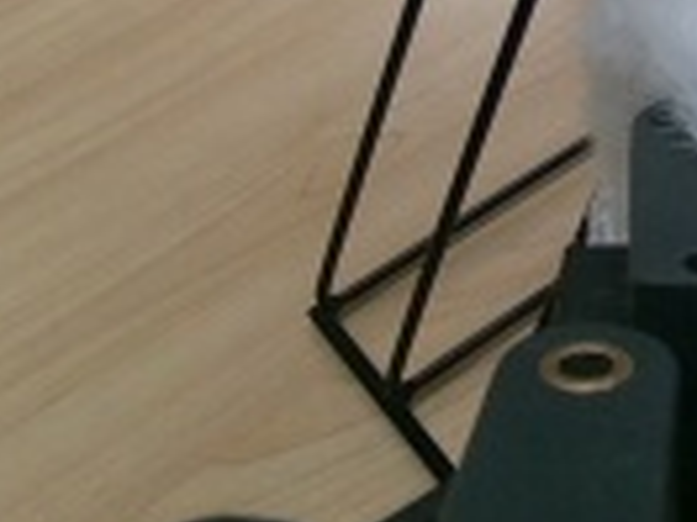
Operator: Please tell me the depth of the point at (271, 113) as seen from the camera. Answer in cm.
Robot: around 32.9 centimeters
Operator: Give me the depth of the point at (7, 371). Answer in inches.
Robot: around 11.6 inches
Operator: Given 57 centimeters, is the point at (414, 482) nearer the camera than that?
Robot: yes
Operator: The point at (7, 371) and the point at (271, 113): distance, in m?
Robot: around 0.091 meters
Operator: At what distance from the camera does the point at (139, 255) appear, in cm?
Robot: around 30.8 centimeters
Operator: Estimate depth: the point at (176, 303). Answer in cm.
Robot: around 29.7 centimeters
